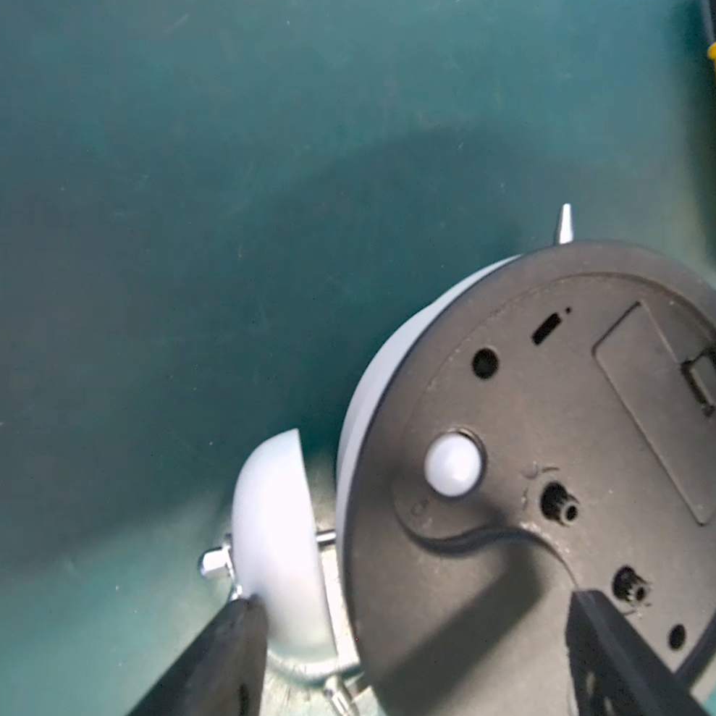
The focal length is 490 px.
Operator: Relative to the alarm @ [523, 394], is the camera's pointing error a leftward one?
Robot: yes
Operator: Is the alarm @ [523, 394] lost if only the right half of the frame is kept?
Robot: no
